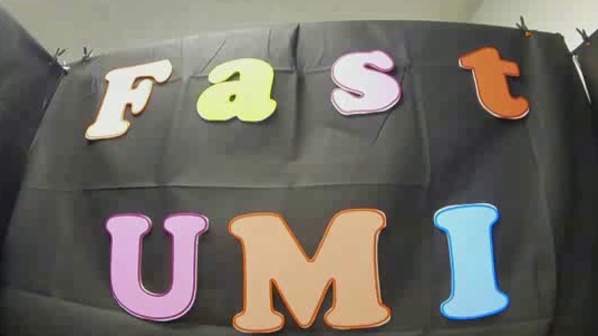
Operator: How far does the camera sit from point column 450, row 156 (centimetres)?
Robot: 87.2 cm
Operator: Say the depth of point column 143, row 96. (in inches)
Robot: 42.9 in
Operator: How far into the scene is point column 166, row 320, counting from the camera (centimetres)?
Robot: 76.2 cm
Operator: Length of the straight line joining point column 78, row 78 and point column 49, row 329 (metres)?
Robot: 1.019 m
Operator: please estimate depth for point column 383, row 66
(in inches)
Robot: 40.9 in
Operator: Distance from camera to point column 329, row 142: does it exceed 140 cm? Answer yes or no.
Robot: no
